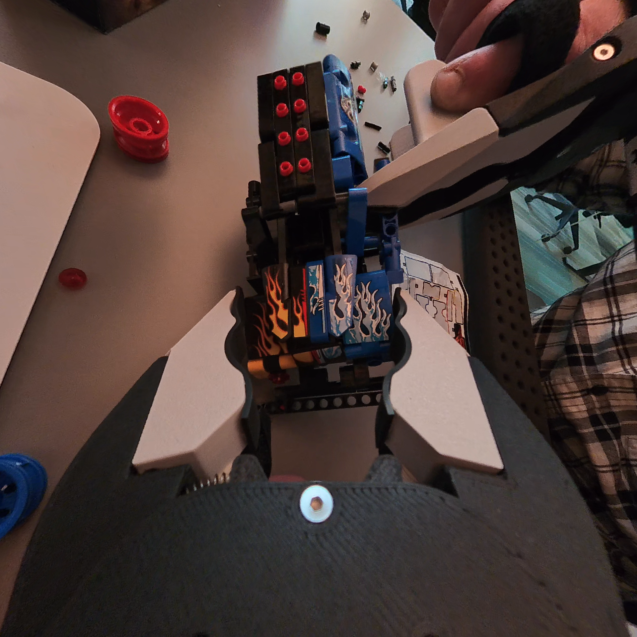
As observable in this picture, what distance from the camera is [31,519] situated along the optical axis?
0.112 meters

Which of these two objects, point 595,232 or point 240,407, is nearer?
point 240,407

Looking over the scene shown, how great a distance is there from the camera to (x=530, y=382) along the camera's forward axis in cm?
27.9

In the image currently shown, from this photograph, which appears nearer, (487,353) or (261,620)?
(261,620)

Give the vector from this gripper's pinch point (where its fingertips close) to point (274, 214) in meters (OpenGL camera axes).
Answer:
(-0.019, 0.030, 0.034)

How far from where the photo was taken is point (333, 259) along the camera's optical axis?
11.7cm

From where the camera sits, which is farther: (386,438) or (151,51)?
(151,51)

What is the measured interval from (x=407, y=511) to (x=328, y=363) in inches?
3.12

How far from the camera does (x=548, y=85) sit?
3.89 inches

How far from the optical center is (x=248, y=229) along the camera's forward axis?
128 mm

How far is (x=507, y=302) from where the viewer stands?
0.996 ft

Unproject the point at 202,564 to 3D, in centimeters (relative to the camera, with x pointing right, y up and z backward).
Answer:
(-1.8, -3.9, -4.2)

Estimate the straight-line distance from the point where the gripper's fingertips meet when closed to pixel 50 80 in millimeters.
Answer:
210

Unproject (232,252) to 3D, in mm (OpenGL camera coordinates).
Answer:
(-61, 47, -188)

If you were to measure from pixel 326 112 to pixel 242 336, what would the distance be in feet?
0.344

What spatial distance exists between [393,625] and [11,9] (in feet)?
1.087

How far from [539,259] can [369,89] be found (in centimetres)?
250.8

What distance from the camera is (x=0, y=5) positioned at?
16.2 cm

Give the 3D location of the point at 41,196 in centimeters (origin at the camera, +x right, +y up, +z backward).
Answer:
(-14.8, 6.5, -14.2)

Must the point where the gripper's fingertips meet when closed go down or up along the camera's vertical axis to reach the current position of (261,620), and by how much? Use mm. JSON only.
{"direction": "down", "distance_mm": 57}

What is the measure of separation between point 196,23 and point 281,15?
0.116 m

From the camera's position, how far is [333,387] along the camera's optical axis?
0.148m

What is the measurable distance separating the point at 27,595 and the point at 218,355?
2.27 inches

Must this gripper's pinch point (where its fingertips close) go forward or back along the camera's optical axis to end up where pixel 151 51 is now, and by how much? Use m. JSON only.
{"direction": "forward", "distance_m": 0.051}

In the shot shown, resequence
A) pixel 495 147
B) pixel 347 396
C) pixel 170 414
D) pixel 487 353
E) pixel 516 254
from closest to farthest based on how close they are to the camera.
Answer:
pixel 170 414
pixel 495 147
pixel 347 396
pixel 487 353
pixel 516 254

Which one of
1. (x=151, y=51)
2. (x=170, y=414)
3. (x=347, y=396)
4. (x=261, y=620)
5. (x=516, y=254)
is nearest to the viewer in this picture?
(x=261, y=620)

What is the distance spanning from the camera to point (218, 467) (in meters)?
0.067
